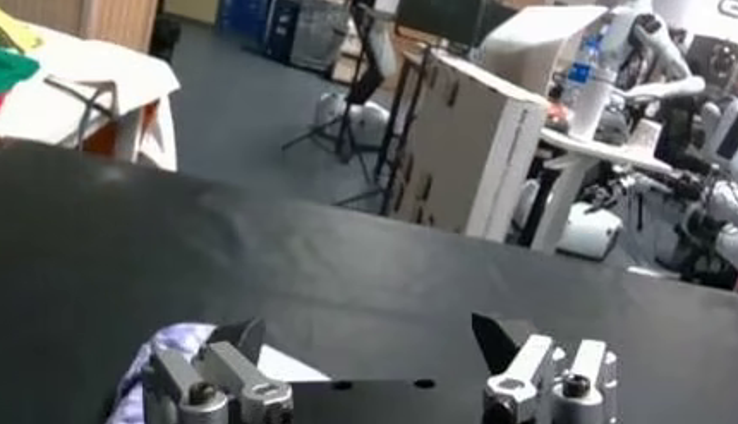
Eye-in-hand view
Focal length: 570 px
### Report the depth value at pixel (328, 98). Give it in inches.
Approx. 163.0 in.

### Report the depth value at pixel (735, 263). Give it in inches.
Approx. 81.8 in.

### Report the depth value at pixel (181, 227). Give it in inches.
Approx. 19.6 in.

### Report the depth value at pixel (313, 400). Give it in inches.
Approx. 6.6 in.

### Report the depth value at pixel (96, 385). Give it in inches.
Approx. 12.2 in.

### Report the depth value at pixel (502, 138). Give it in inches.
Approx. 54.0 in.

